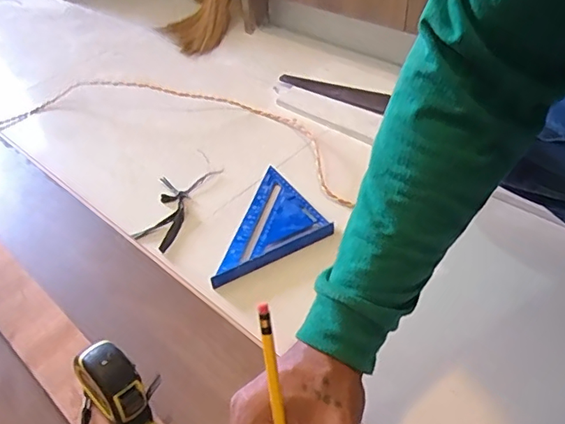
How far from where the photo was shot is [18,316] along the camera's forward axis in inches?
20.10

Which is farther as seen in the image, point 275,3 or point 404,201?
point 275,3

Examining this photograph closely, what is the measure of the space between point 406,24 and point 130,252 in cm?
59.8

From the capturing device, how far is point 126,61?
3.742 ft

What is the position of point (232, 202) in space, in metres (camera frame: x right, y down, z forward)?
(-0.075, -0.014, 0.768)

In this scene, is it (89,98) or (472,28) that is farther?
(89,98)

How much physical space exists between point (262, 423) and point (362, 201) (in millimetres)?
177

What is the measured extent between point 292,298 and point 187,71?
1.984 ft

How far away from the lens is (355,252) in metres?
0.382

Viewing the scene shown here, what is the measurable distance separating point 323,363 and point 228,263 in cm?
32.8

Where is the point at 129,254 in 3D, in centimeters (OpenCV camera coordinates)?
(-18.4, 5.2, 61.4)

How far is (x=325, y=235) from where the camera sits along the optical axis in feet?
2.266

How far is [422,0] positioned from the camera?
849 millimetres

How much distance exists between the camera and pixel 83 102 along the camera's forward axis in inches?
39.50

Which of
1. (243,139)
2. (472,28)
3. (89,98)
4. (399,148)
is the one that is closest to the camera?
(472,28)

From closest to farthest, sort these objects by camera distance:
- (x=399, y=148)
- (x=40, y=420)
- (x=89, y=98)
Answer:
(x=399, y=148), (x=40, y=420), (x=89, y=98)

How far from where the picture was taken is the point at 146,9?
5.011ft

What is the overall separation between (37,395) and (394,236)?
0.368m

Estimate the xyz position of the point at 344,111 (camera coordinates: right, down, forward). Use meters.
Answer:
(0.105, -0.170, 0.890)

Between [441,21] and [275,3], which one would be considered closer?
[441,21]

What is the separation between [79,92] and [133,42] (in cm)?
26.2

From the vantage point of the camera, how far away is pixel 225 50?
1129 mm

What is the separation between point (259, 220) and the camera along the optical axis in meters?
0.726
